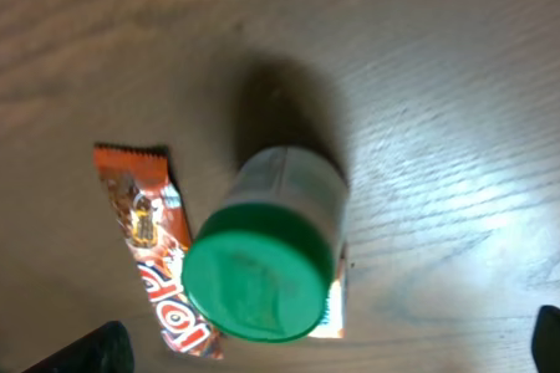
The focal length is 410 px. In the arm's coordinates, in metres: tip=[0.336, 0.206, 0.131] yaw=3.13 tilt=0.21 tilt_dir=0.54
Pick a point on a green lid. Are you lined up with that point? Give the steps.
Green lid: pixel (256, 277)
Spot straight below the gripper: (374, 131)
Offset right in the image: about -0.040 m
Offset up in the image: about -0.036 m
Image right, in the arm's axes = (cos(yaw), sin(yaw)) = (cos(3.13), sin(3.13)) = (-1.000, 0.012)
Image up, in the arm's axes = (-sin(yaw), cos(yaw)) = (-0.012, -1.000)
Move = offset right * image right + offset up * image up = -0.040 * (-1.000, 0.012) + (-0.036) * (-0.012, -1.000) = (0.040, 0.036) m
New position = tip + move = (0.336, 0.206) + (0.040, 0.036) = (0.376, 0.242) m
Distance to move = sqrt(0.040^2 + 0.036^2) = 0.054 m
Lined up (within 0.02 m)? 0.054 >= 0.02, so no
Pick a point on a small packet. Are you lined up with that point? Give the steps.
Small packet: pixel (132, 168)
Spot straight below the gripper: (374, 131)
Offset right in the image: about -0.144 m
Offset up in the image: about -0.031 m
Image right, in the arm's axes = (cos(yaw), sin(yaw)) = (cos(3.13), sin(3.13)) = (-1.000, 0.012)
Image up, in the arm's axes = (-sin(yaw), cos(yaw)) = (-0.012, -1.000)
Move = offset right * image right + offset up * image up = -0.144 * (-1.000, 0.012) + (-0.031) * (-0.012, -1.000) = (0.144, 0.029) m
New position = tip + move = (0.336, 0.206) + (0.144, 0.029) = (0.480, 0.235) m
Distance to move = sqrt(0.144^2 + 0.029^2) = 0.147 m
Lined up (within 0.02 m)? 0.147 >= 0.02, so no
